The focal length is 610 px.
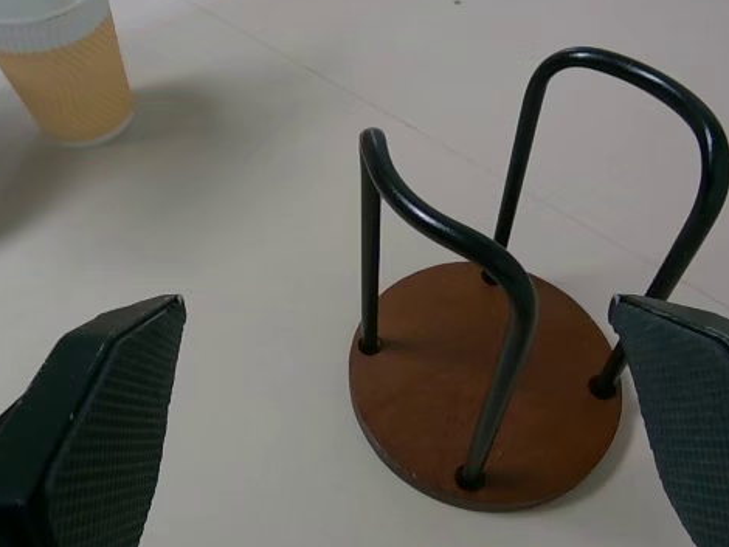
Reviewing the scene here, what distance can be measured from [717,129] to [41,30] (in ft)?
0.960

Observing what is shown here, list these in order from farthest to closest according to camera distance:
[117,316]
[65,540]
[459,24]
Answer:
[459,24] > [117,316] > [65,540]

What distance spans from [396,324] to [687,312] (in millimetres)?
170

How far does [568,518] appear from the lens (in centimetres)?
22.3

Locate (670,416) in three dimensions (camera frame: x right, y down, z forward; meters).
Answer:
(0.043, 0.020, 0.091)

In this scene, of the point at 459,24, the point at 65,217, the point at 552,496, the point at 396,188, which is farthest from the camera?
the point at 459,24

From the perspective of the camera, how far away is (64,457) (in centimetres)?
6.1

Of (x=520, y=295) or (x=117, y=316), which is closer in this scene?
(x=117, y=316)

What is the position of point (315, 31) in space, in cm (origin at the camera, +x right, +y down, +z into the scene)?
(-3.5, -17.4, 43.2)

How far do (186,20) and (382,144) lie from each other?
14.11 inches

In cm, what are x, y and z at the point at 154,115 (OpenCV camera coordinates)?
(-13.3, -10.0, 37.7)

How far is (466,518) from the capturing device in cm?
22.7

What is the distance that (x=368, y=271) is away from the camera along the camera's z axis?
0.696 feet

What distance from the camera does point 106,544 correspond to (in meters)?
0.071

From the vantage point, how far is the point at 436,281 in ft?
0.892

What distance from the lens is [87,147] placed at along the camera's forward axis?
36.0cm

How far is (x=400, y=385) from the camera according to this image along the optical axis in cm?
24.1

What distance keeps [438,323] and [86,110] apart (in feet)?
0.756

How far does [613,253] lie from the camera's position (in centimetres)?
30.2

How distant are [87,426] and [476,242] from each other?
92 mm

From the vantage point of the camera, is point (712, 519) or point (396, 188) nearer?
point (712, 519)

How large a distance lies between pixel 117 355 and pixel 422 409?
17.4cm

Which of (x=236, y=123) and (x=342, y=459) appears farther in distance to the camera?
(x=236, y=123)
